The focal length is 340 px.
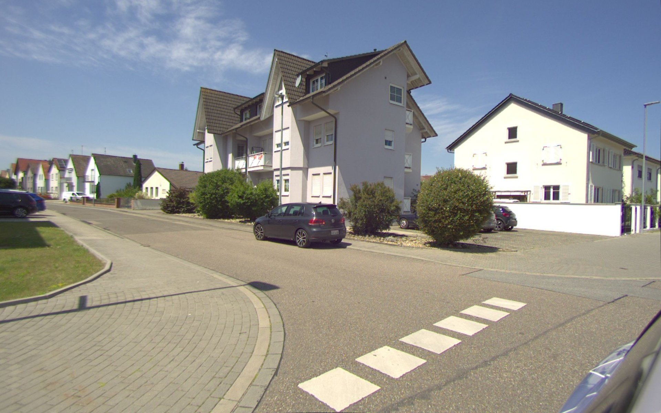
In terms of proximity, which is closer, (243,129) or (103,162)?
(243,129)

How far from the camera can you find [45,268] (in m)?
6.99

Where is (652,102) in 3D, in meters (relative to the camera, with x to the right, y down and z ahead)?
(20.75, -6.13, 21.74)

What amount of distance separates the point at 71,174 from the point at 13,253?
234ft

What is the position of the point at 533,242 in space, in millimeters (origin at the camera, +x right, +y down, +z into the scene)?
(8473, 1555, 13970)

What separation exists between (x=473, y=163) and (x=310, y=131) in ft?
56.6

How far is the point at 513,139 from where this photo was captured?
92.1 ft

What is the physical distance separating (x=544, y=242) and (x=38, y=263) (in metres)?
16.4

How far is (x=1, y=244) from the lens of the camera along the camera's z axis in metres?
9.87

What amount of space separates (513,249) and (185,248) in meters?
10.6

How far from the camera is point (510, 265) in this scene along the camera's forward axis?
874 cm

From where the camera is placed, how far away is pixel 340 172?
18917 mm

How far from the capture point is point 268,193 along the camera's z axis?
67.0 feet

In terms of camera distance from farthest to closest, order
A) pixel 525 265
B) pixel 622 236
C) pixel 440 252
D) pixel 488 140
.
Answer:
pixel 488 140 > pixel 622 236 > pixel 440 252 > pixel 525 265

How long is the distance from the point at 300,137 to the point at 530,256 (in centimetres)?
1431

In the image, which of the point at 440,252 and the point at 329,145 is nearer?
the point at 440,252

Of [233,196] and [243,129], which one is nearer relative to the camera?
[233,196]

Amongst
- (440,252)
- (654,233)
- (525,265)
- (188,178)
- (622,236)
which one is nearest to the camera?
(525,265)

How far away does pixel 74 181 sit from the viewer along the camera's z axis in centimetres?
6452

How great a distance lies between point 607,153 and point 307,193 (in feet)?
76.6

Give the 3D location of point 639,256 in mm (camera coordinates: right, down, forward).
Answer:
(10030, 1653, 10923)

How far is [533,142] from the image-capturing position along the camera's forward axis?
2680cm

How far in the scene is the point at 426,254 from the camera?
10.2 meters
